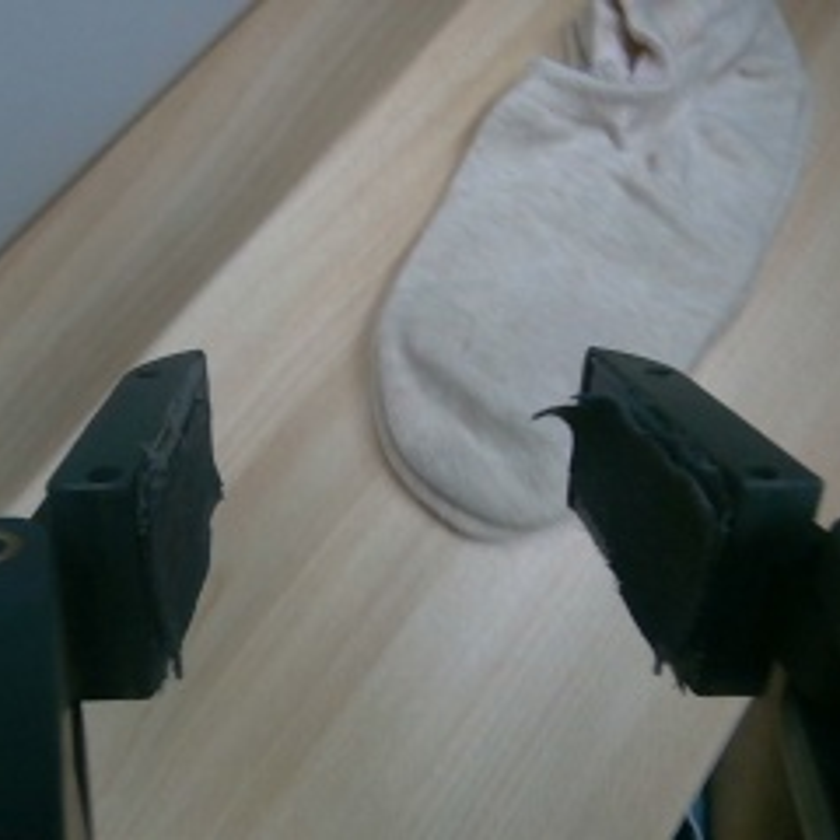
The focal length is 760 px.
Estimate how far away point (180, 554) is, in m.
0.090
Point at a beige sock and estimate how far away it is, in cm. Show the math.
Pixel: (600, 232)
Edges: (457, 178), (719, 325)
Size in pixels = √((719 - 457)² + (325 - 178)²) = 300 px
Real size ≈ 8.6 cm
Depth = focal length × real size / size in pixels = 760 × 8.6 / 300 = 21.8 cm
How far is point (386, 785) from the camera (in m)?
0.177
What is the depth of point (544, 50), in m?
0.229
